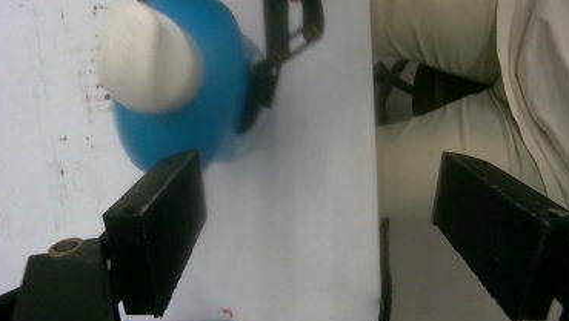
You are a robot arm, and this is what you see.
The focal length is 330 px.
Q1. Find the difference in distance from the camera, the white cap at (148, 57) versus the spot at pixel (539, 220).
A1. 5.6 cm

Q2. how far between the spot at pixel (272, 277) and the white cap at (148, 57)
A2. 24.5 cm

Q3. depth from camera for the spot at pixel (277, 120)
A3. 30.1 cm

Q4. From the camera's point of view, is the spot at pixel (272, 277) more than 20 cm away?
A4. Yes

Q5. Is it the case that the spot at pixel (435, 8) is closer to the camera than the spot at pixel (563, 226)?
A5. No

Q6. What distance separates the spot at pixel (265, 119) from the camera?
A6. 30.1 cm

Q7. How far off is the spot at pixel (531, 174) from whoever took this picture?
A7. 39.8 cm

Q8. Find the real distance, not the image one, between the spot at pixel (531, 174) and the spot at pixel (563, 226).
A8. 41.0 cm

